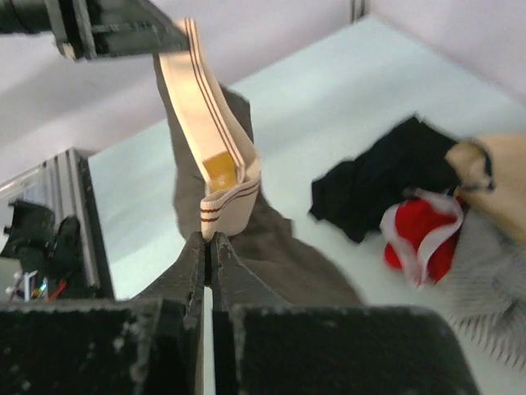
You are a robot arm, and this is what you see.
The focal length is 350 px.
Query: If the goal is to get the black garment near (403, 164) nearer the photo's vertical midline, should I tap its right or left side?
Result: Right.
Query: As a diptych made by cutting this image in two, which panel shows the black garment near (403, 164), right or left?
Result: Right.
